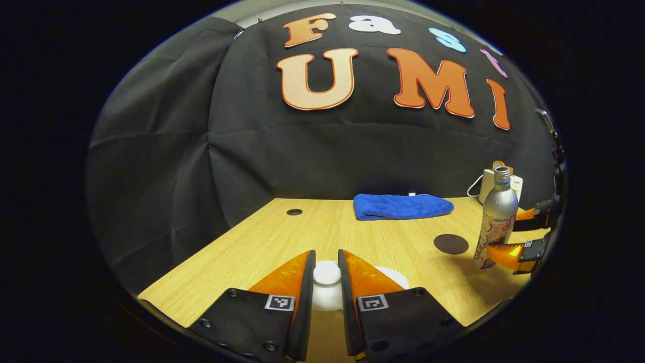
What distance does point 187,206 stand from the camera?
0.422m

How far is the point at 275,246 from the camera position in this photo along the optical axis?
1.095 ft

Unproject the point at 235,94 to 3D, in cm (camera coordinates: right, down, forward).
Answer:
(-36.9, -43.1, 49.6)

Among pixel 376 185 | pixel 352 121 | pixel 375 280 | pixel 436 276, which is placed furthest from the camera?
pixel 376 185

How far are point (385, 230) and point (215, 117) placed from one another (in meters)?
0.785

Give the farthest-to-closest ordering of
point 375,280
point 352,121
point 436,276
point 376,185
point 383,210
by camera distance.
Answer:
1. point 376,185
2. point 352,121
3. point 383,210
4. point 436,276
5. point 375,280

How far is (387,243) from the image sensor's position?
32.7 cm

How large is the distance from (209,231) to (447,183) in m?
1.010

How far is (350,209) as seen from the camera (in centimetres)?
55.2

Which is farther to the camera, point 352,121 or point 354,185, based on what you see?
point 354,185

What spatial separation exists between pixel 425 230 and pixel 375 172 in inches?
12.08

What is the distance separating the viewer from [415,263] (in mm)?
237

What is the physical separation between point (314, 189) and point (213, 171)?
45.9cm

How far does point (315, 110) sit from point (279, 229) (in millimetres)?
470

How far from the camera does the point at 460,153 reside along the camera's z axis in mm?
450

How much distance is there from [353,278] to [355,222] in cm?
37.0

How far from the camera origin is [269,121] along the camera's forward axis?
21.77 inches

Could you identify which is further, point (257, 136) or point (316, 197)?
point (316, 197)

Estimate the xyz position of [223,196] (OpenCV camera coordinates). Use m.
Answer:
(-0.457, 0.061, 0.635)

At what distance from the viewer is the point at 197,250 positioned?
0.422 meters

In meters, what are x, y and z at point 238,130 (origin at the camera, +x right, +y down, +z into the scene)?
(-0.344, -0.249, 0.555)

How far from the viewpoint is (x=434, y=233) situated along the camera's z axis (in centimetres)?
32.6

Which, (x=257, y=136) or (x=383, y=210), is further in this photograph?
(x=257, y=136)
